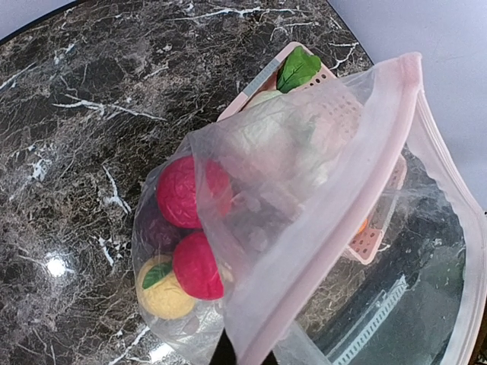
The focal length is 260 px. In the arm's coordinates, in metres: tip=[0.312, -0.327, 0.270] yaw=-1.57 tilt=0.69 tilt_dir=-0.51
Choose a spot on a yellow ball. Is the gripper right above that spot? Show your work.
Yellow ball: pixel (164, 299)
Where the gripper would land: (169, 256)
Offset right in the image ≈ -0.014 m
Offset up in the image ≈ -0.043 m
Image right, in the arm's axes = (cos(yaw), sin(yaw)) = (cos(-1.57), sin(-1.57)) = (0.001, -1.000)
Image up, in the arm's axes = (-sin(yaw), cos(yaw)) = (1.000, 0.001)
Move = offset right · image right + offset up · image up = -0.014 · (0.001, -1.000) + (-0.043) · (1.000, 0.001) = (-0.043, 0.014) m
Target = tip + move = (0.312, -0.327) + (-0.043, 0.014) = (0.269, -0.313) m
Distance to move = √((-0.043)² + 0.014²) = 0.045 m
Lined up (within 0.02 m)? 0.045 ≥ 0.02, so no
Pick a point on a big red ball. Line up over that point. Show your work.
Big red ball: pixel (205, 284)
Where the gripper would land: (169, 256)
Offset right in the image ≈ 0.023 m
Offset up in the image ≈ -0.018 m
Image right, in the arm's axes = (cos(yaw), sin(yaw)) = (cos(-1.57), sin(-1.57)) = (0.001, -1.000)
Image up, in the arm's axes = (-sin(yaw), cos(yaw)) = (1.000, 0.001)
Move = offset right · image right + offset up · image up = 0.023 · (0.001, -1.000) + (-0.018) · (1.000, 0.001) = (-0.018, -0.023) m
Target = tip + move = (0.312, -0.327) + (-0.018, -0.023) = (0.294, -0.350) m
Distance to move = √((-0.018)² + (-0.023)²) = 0.029 m
Lined up before moving (within 0.02 m)? 0.029 ≥ 0.02, so no
